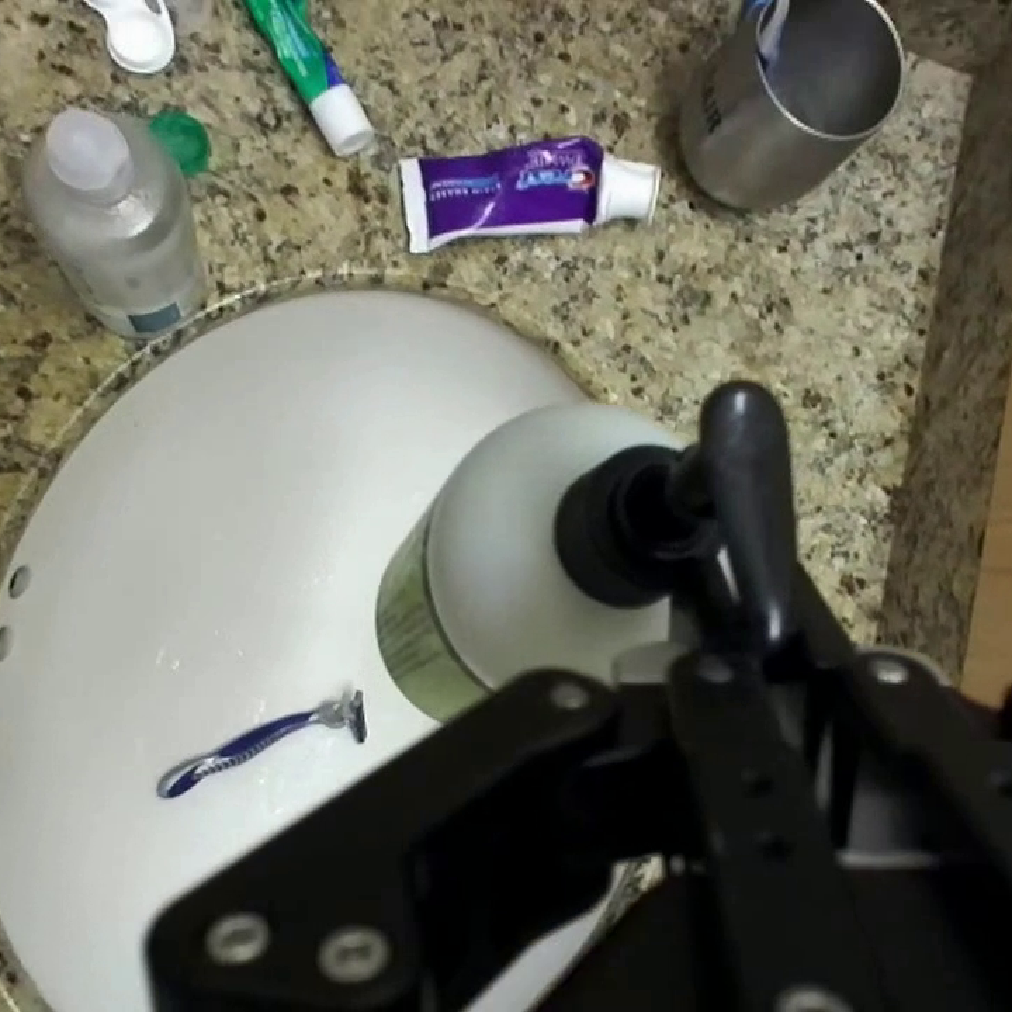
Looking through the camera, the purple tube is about 20.8 inches away.
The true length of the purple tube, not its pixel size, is 5.3 inches.
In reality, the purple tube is 1.8 inches wide.
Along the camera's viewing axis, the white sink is 20.5 inches out.
